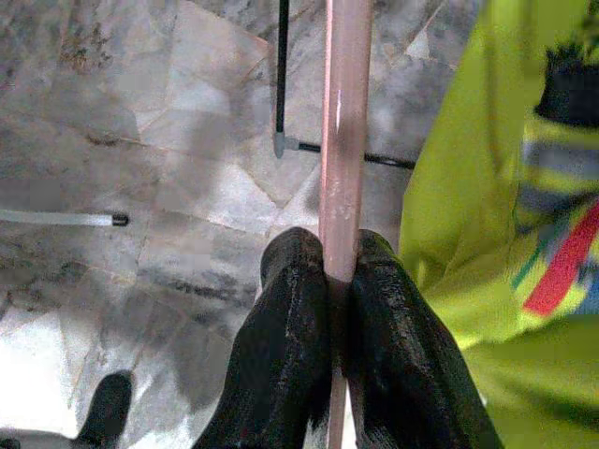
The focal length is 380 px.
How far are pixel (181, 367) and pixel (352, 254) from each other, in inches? About 28.1 in
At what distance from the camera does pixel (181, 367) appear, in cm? About 69.8 cm
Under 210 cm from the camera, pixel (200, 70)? Yes
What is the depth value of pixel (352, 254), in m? About 0.076 m
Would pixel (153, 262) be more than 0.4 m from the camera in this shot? Yes
